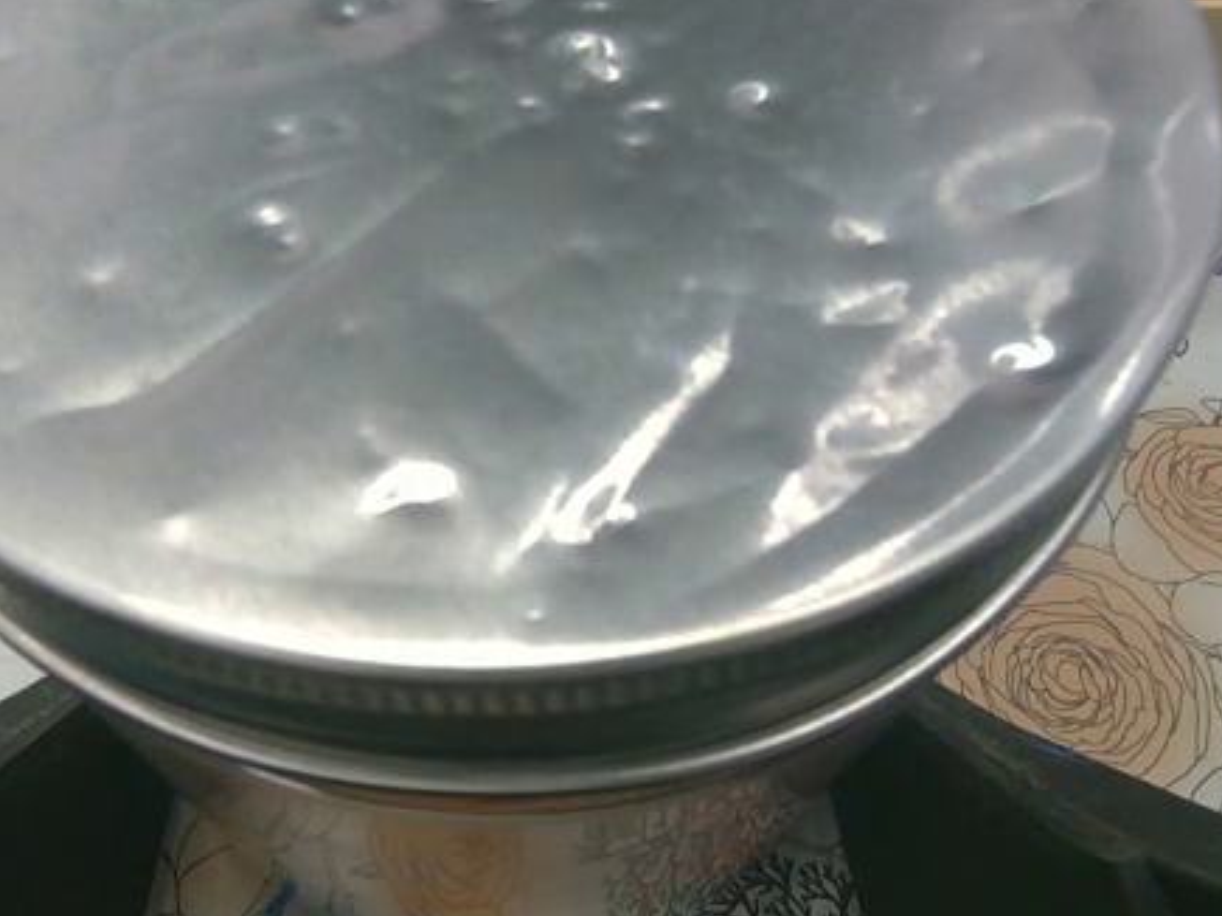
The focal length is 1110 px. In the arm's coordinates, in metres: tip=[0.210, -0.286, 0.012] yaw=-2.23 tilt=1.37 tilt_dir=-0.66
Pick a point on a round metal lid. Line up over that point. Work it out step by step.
Round metal lid: pixel (380, 259)
Where the gripper would land: (501, 663)
Error right in the image ≈ -0.008 m
Error up in the image ≈ -0.013 m (measured parallel to the ground, though from here the point appears above the landing spot)
Image right, in the arm's axes = (cos(yaw), sin(yaw)) = (cos(-2.23), sin(-2.23)) = (-0.612, -0.790)
Image up, in the arm's axes = (-sin(yaw), cos(yaw)) = (0.790, -0.612)
Move = error right · image right + error up · image up = -0.008 · (-0.612, -0.790) + (-0.013) · (0.790, -0.612) = (-0.005, 0.014) m
Target = tip + move = (0.210, -0.286) + (-0.005, 0.014) = (0.205, -0.272) m
Distance to move = √((-0.005)² + 0.014²) = 0.015 m
Lined up to begin with (within 0.02 m)? 0.015 < 0.02, so yes
